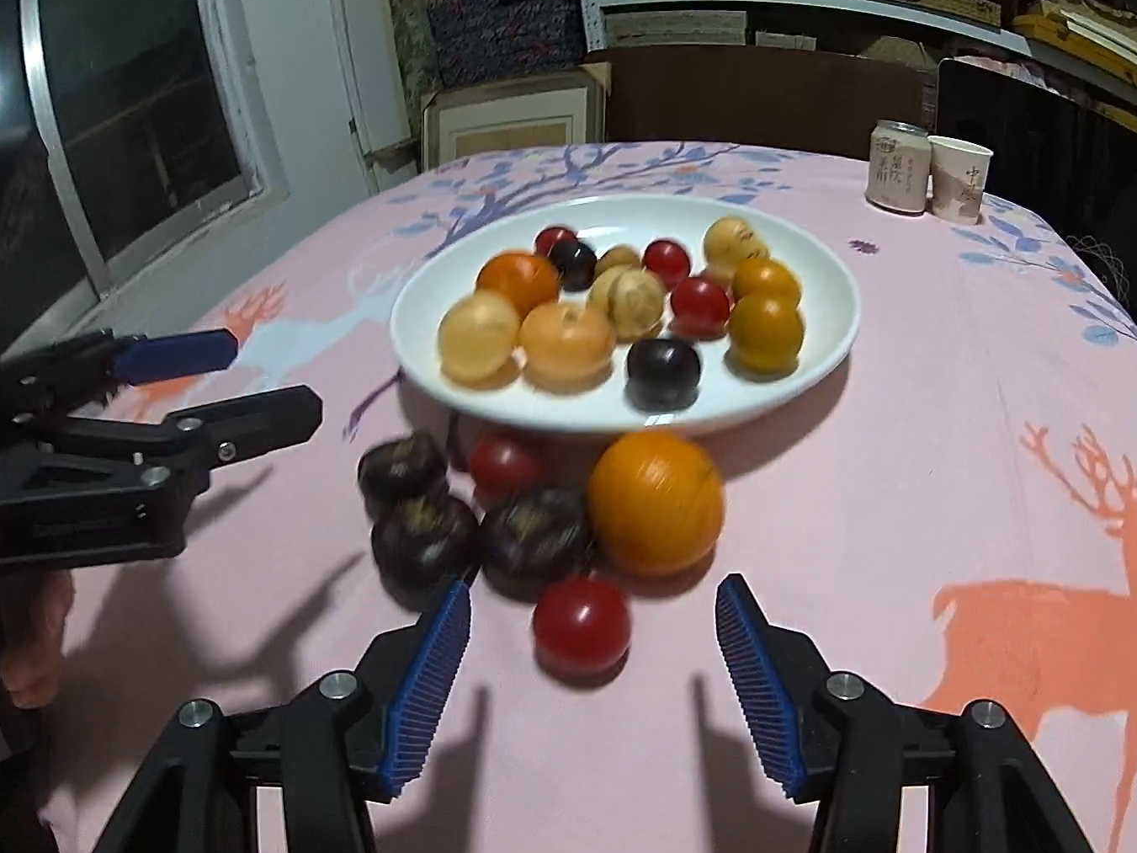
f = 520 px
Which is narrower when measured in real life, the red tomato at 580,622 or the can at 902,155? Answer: the red tomato
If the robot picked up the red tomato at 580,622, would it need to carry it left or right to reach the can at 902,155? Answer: right
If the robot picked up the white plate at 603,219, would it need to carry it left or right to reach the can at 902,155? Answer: right
